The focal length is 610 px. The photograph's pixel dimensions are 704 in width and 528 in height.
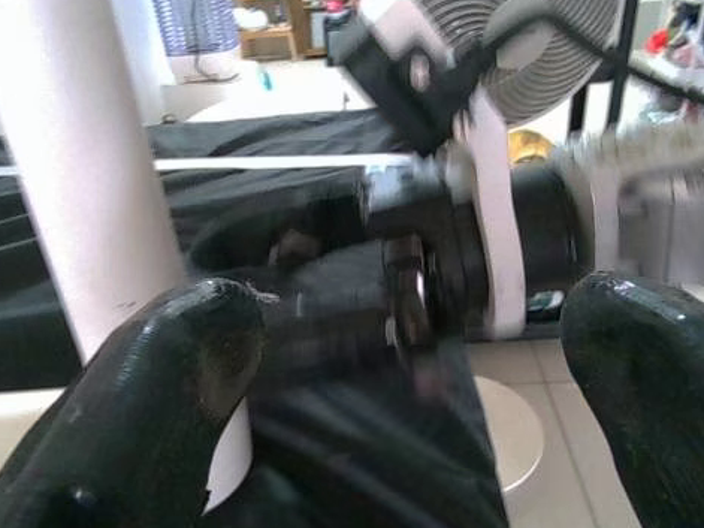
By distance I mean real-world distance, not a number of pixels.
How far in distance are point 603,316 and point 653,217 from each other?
0.116 metres

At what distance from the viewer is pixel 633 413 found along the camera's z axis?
3.15 inches

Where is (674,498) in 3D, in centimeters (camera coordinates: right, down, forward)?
(3.8, 2.8, 7.0)

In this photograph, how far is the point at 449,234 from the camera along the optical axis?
183 mm

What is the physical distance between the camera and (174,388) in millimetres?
71

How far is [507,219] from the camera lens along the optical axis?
18.0 cm

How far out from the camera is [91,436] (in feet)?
0.198

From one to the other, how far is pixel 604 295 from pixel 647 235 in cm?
11.4

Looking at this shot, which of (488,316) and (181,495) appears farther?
(488,316)

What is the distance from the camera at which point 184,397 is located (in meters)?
0.073

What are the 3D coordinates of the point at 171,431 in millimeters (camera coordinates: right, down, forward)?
(-20, 19, 68)

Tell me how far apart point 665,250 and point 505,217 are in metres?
0.055

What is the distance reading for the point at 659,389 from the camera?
0.073 meters

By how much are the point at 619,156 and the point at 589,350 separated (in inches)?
4.57

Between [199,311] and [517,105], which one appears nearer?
[199,311]

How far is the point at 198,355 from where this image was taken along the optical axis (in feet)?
0.258

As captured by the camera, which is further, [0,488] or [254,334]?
[254,334]

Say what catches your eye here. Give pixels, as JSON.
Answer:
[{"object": "leg", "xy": [68, 144]}]
